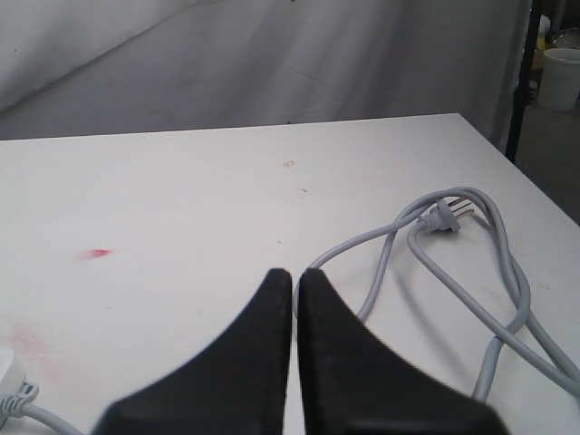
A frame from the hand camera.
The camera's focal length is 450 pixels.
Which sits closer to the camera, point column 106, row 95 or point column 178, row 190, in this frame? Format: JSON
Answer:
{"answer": "point column 178, row 190"}
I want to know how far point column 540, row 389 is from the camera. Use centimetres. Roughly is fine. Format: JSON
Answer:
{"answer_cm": 30}
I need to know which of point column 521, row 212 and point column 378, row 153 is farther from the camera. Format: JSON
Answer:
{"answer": "point column 378, row 153"}
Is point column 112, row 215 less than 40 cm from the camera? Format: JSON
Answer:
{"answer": false}
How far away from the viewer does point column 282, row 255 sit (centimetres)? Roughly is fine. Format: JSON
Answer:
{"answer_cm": 42}
